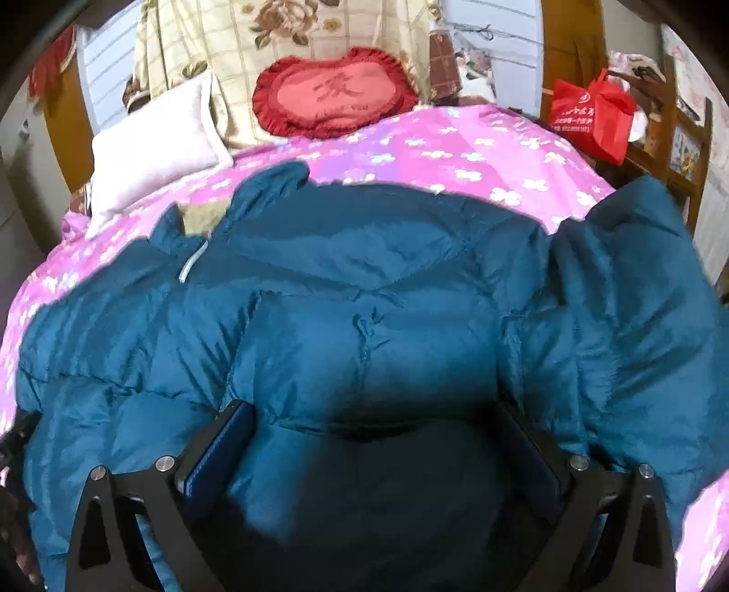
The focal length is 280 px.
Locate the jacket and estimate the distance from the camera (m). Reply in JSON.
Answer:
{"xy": [365, 292], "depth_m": 0.149}

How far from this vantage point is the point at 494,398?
0.11 m

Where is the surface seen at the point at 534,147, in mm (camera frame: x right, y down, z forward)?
(280, -295, 340)

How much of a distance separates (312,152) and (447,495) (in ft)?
1.71

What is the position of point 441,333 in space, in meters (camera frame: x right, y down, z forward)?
(0.035, 0.005, 0.128)

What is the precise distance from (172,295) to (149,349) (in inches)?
1.79

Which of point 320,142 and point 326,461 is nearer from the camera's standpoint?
point 326,461

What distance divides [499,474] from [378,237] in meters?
0.14

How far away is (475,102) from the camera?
590 mm

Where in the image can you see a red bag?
[592,114]

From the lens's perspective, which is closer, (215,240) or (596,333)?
(596,333)

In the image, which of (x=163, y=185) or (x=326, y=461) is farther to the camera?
(x=163, y=185)

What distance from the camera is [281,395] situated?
11.7 cm

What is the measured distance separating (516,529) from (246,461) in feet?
0.34

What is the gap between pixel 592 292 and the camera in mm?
104

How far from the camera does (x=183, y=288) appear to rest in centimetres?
17.2

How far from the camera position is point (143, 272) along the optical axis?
19.0 centimetres

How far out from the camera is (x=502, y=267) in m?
0.15

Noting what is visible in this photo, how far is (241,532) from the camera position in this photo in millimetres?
71
